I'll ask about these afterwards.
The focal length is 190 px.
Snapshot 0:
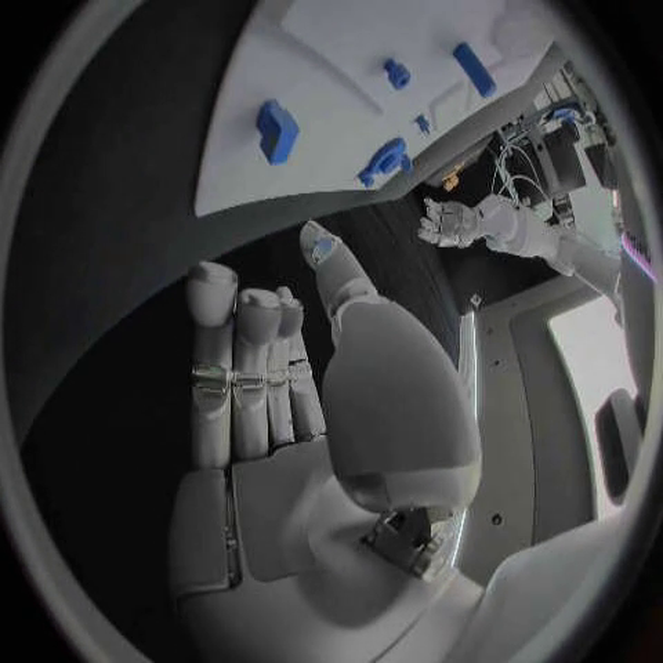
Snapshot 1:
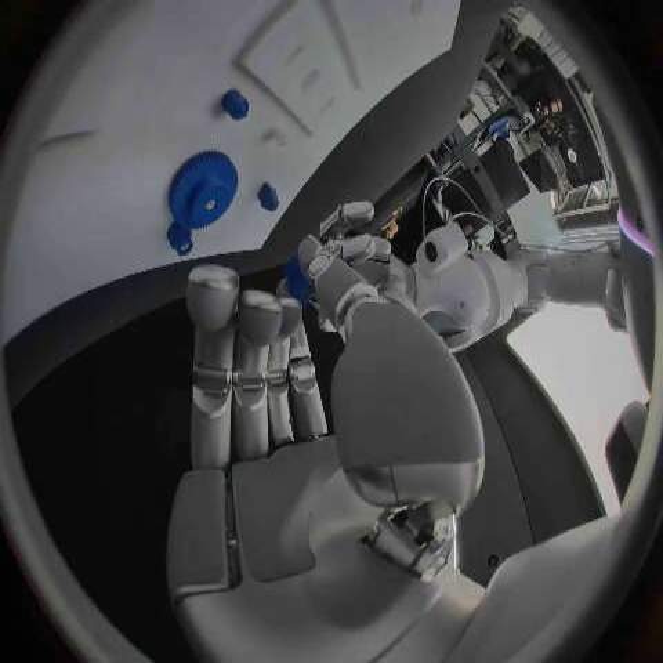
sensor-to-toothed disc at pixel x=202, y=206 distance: 0.114 meters.
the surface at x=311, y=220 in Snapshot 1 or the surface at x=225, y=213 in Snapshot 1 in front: The surface at x=225, y=213 in Snapshot 1.
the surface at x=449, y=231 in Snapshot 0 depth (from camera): 0.367 meters.
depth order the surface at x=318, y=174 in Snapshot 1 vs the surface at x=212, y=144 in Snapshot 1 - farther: The surface at x=318, y=174 in Snapshot 1.
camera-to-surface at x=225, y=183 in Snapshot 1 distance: 0.120 meters.
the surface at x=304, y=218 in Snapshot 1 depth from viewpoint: 0.337 meters.
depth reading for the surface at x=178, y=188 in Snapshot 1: 0.095 meters.
